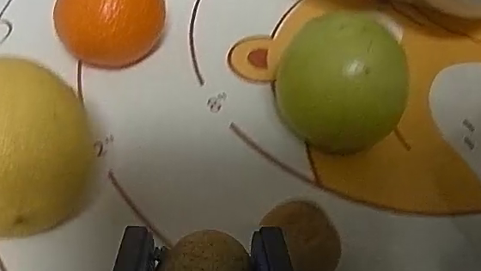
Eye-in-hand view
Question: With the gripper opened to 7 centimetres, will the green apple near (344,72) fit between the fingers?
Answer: Yes

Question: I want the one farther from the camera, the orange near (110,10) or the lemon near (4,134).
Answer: It would be the orange.

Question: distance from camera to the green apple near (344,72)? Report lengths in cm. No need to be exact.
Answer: It's roughly 17 centimetres from the lens.

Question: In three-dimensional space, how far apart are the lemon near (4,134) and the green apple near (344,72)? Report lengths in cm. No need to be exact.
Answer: Roughly 11 centimetres.

